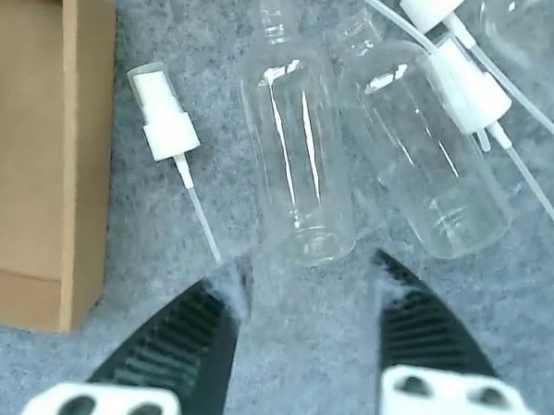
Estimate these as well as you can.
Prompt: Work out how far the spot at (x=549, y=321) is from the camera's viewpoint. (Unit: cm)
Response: 22.9cm

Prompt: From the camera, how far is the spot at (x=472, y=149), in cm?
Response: 20.1cm

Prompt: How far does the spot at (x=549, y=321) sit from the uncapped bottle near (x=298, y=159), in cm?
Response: 16.3cm

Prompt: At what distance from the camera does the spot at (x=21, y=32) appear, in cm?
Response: 19.3cm

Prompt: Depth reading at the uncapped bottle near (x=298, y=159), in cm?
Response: 20.7cm

